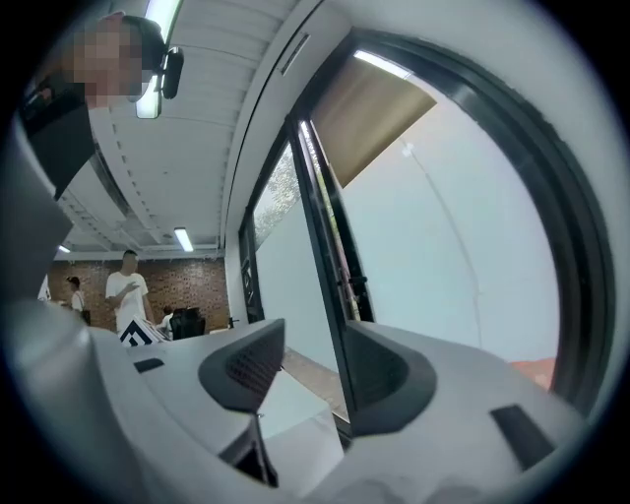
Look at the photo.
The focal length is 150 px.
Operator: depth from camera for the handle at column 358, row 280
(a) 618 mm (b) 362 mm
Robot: a
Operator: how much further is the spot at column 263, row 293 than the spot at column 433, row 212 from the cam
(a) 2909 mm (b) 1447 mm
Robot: b
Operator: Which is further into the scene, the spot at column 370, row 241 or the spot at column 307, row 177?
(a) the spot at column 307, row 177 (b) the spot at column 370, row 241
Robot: a
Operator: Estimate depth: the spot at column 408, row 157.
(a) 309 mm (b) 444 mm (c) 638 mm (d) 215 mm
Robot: b
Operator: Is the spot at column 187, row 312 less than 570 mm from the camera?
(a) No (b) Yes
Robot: a
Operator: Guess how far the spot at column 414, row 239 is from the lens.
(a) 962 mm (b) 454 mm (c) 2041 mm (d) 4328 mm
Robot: b
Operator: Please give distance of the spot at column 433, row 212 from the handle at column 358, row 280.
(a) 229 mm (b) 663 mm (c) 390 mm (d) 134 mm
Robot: c
